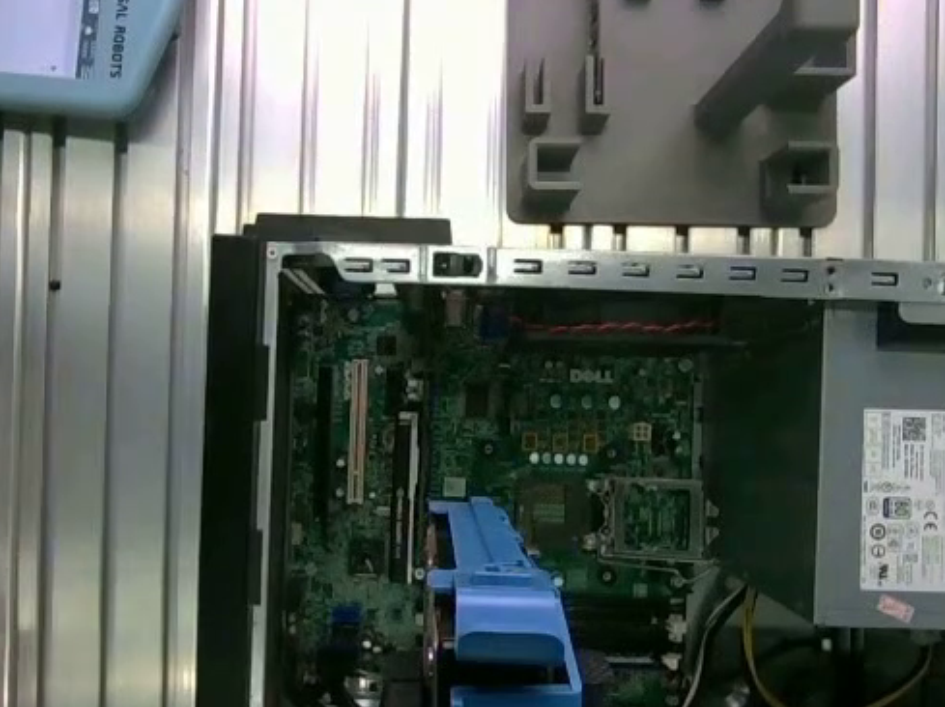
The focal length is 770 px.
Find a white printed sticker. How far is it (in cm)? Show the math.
Location: (913, 449)
Endpoints: (908, 589), (913, 412)
Size in the image = √((913 - 908)² + (589 - 412)²) = 177 px
True size ≈ 7.6 cm
Depth = focal length × true size / size in the image = 770 × 7.6 / 177 = 33.1 cm
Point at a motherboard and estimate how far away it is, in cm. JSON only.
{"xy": [443, 400], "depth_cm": 46.9}
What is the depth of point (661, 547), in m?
0.463
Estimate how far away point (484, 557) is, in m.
0.167
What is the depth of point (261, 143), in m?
0.487
